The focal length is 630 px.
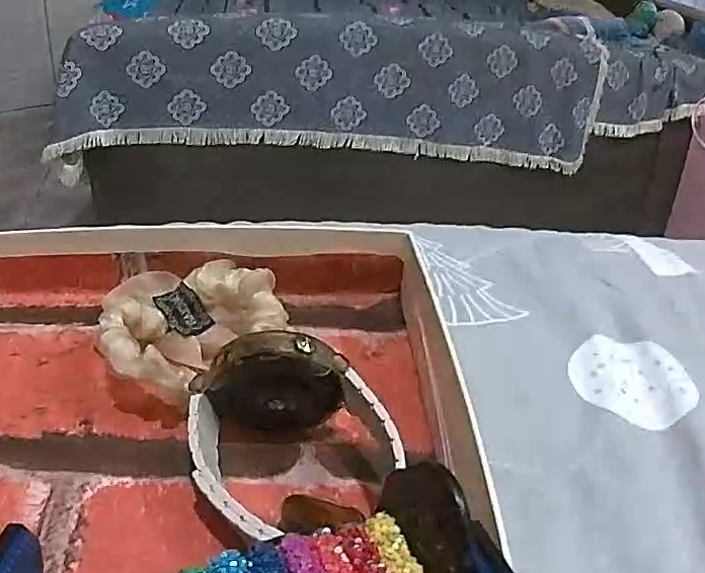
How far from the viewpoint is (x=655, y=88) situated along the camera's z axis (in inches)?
59.57

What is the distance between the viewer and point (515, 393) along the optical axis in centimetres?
23.3

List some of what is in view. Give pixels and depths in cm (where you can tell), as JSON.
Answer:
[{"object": "white band", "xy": [289, 386]}, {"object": "cream scrunchie", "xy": [187, 314], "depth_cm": 22.8}]

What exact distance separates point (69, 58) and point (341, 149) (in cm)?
64.0

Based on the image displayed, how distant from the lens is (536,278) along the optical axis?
306mm

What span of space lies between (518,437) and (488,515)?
69 mm

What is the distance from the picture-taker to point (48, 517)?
165mm

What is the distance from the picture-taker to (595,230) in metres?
1.732

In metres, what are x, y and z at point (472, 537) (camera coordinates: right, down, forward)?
(0.022, 0.042, 0.101)

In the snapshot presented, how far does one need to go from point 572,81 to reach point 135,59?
3.389ft

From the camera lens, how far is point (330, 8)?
2.546 m

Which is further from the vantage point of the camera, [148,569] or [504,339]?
[504,339]

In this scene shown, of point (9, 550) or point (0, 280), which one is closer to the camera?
point (9, 550)

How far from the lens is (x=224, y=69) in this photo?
127.0 cm

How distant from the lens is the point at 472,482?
163 millimetres

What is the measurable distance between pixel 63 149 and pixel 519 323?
3.966 feet

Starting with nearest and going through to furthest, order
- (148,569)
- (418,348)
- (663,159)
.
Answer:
(148,569) < (418,348) < (663,159)

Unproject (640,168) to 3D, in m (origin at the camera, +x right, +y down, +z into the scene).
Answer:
(0.833, -0.353, 1.645)
